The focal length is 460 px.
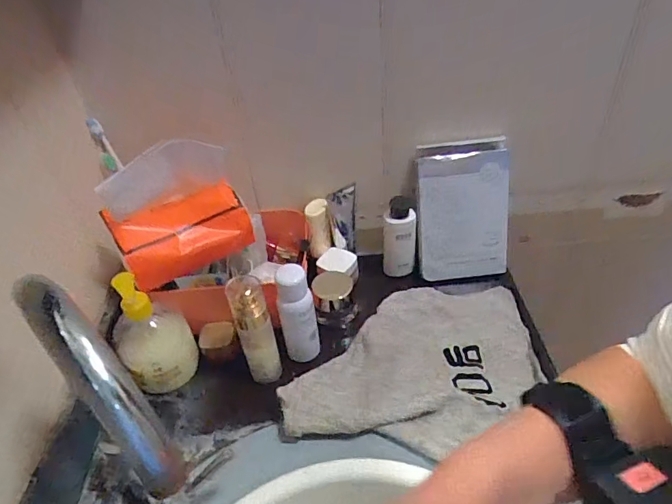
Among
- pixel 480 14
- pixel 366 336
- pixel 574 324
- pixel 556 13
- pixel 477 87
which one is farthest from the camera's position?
pixel 574 324

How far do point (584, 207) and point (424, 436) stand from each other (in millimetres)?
457

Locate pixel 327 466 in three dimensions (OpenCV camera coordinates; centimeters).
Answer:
(-0.9, 22.4, 48.4)

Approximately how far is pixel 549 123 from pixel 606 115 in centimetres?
8.4

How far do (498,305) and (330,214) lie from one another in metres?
0.272

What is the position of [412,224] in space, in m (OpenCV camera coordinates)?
(0.111, -0.040, 0.669)

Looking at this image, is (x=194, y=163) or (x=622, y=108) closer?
(x=194, y=163)

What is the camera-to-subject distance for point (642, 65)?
0.583 metres

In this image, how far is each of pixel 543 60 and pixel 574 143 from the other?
0.519 feet

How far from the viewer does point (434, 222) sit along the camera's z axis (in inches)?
26.53

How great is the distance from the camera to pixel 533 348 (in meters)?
0.597

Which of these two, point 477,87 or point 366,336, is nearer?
point 477,87

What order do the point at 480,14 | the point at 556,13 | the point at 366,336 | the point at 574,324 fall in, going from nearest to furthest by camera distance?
the point at 480,14 < the point at 556,13 < the point at 366,336 < the point at 574,324

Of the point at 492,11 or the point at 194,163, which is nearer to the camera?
the point at 492,11

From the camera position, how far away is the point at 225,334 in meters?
0.609

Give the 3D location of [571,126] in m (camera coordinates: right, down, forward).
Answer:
(0.312, -0.167, 0.615)

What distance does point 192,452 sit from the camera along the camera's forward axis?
0.533 m

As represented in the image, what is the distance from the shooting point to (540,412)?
0.294 metres

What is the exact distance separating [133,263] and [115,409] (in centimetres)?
32.7

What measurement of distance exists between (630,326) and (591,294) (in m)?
0.103

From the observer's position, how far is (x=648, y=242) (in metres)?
0.773

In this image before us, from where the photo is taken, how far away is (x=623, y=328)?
2.772ft

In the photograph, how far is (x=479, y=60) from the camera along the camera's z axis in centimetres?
49.1
